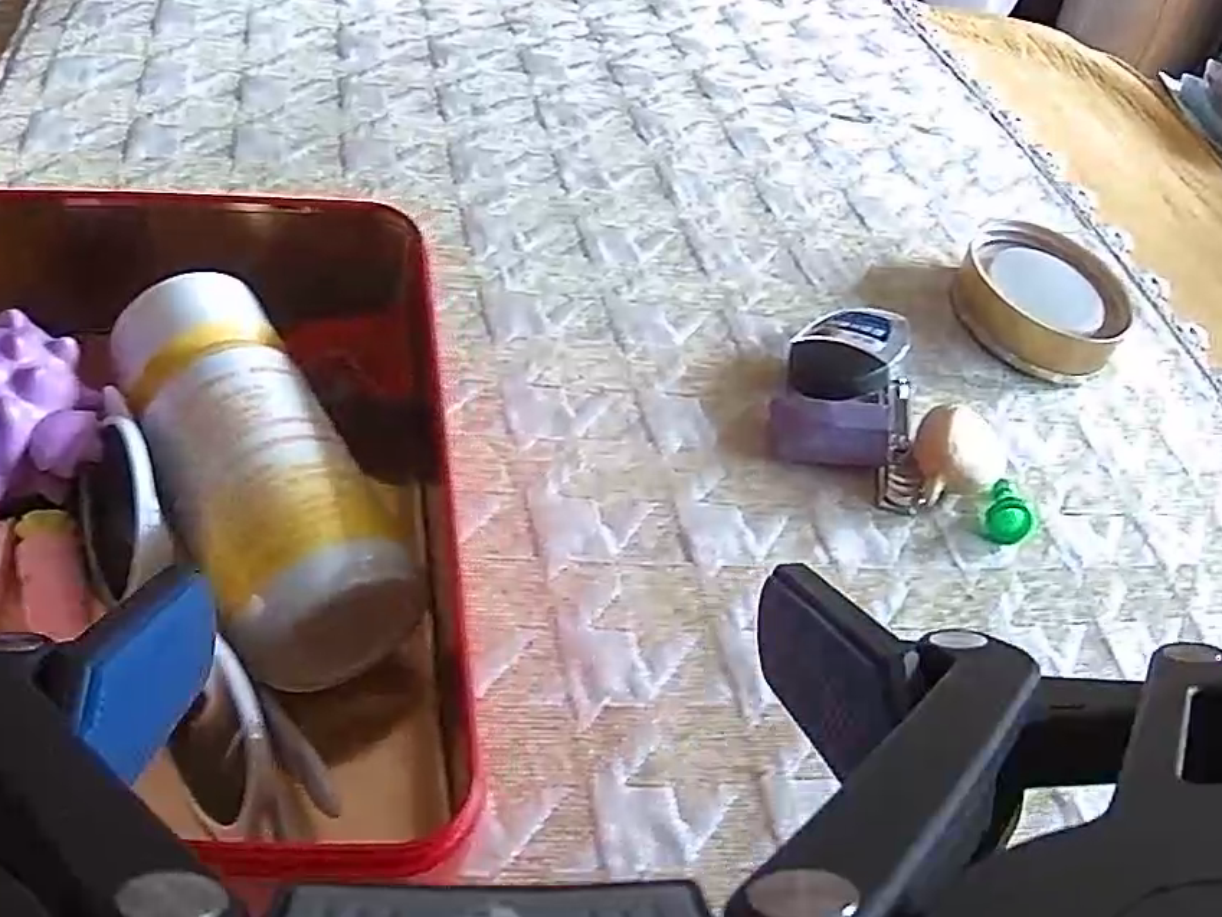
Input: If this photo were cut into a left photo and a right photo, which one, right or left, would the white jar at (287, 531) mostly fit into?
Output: left
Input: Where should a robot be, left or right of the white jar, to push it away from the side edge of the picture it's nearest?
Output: left
